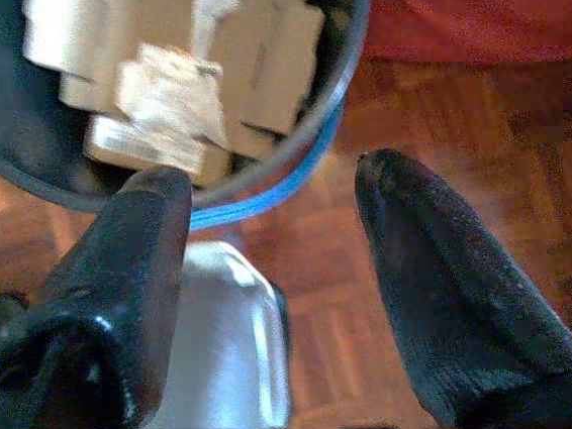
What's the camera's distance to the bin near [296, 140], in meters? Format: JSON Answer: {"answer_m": 0.244}
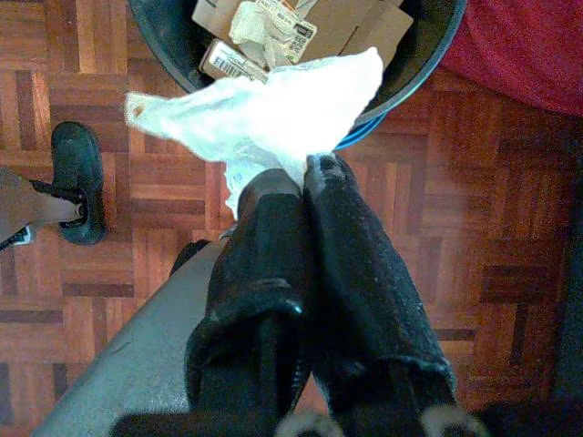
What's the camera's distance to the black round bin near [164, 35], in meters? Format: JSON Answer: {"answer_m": 0.350}
